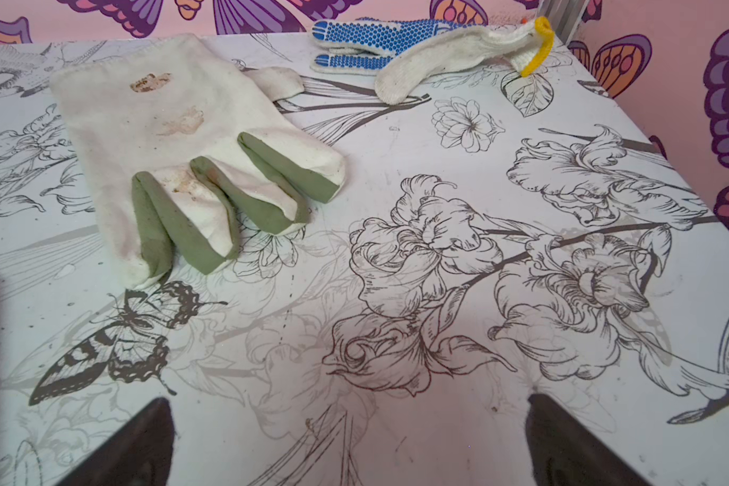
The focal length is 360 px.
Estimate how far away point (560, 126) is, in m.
0.290
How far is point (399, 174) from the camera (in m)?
0.256
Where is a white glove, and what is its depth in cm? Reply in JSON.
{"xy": [182, 139], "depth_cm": 26.5}
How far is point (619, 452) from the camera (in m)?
0.156
